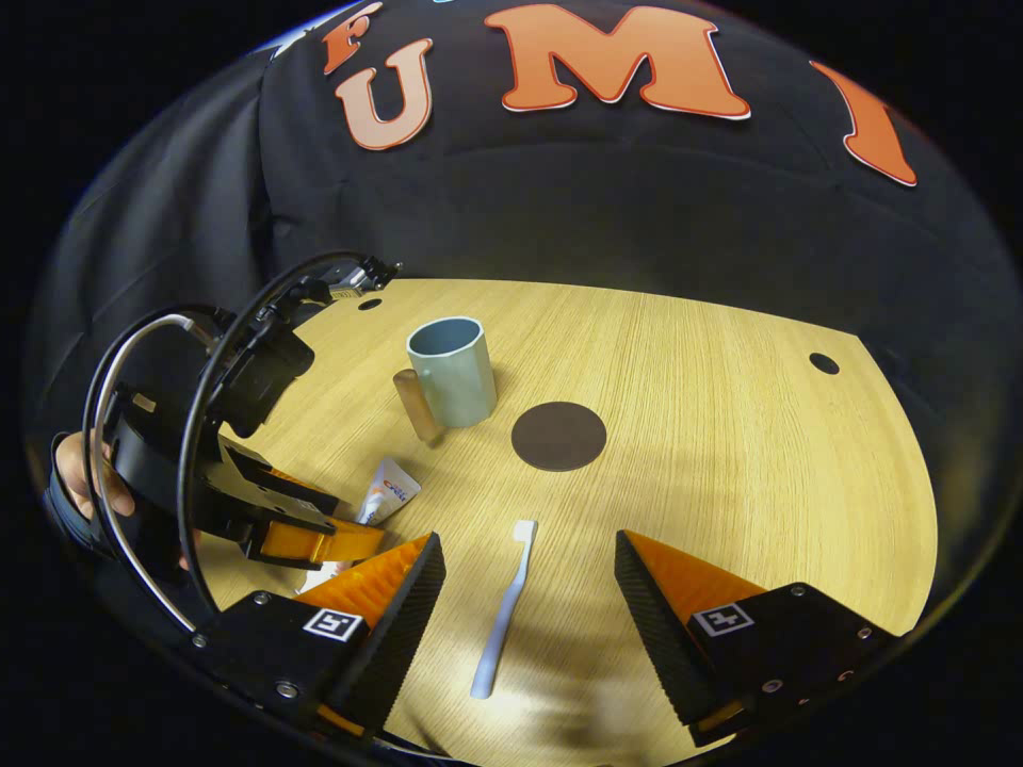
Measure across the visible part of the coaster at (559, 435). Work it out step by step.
Actual size ≈ 8.5 cm
Edges: (510, 436), (606, 436)
Size in pixels = 606 - 510 = 96 px
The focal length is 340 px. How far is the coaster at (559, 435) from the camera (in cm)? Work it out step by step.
Distance = focal length * actual size / size in pixels = 340 * 8.5 / 96 = 30.1 cm
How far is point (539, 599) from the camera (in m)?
0.18
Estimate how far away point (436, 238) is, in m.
0.63
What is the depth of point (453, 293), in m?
0.60
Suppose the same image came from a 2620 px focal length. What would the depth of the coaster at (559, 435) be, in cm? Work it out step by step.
Distance = focal length * actual size / size in pixels = 2620 * 8.5 / 96 = 232.0 cm
